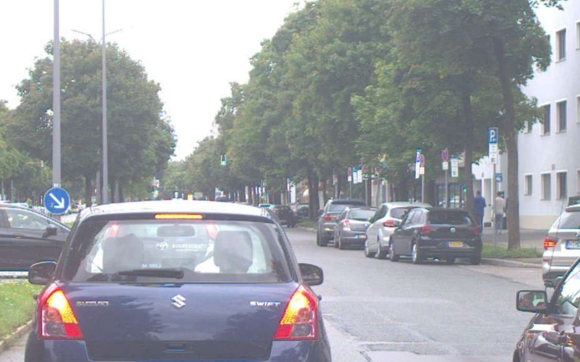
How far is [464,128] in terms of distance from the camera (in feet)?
202

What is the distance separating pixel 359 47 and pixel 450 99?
1935cm

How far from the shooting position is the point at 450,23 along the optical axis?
53989 mm

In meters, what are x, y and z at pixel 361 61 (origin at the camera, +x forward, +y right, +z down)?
(79.61, 2.64, -4.38)

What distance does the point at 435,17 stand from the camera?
5474cm

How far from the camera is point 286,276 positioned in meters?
11.4

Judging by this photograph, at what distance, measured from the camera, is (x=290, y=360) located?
1123 centimetres

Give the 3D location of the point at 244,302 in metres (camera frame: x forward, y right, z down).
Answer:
(11.29, -0.24, 0.63)

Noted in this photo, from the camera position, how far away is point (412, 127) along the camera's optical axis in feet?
243

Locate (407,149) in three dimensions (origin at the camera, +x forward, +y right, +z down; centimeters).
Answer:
(7503, 409, -107)

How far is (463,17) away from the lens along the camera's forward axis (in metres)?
56.5

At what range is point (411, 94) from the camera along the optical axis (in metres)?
74.4

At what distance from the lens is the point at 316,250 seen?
11415 millimetres
